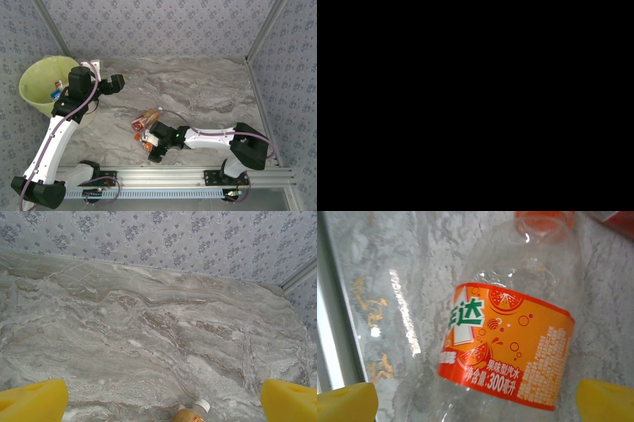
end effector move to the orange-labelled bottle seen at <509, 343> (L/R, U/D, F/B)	right: 0.012 metres, up: 0.025 metres, back: 0.001 metres
